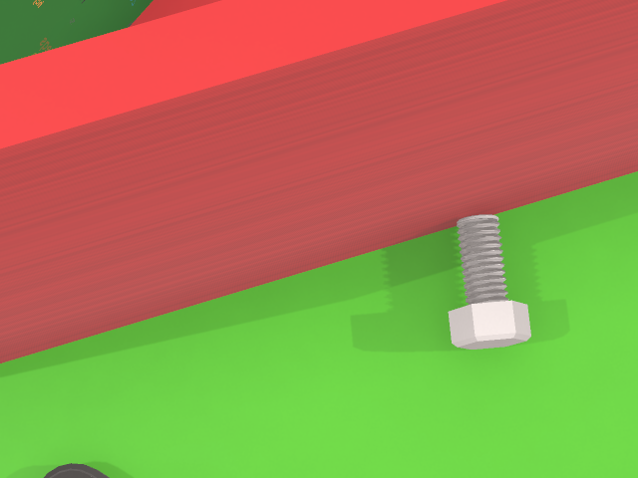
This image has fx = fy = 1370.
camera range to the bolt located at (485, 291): 36.8 centimeters
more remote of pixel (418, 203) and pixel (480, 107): pixel (418, 203)
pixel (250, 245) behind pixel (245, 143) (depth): 8.1 centimeters
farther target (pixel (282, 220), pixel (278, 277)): pixel (278, 277)
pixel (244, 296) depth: 38.3 centimeters
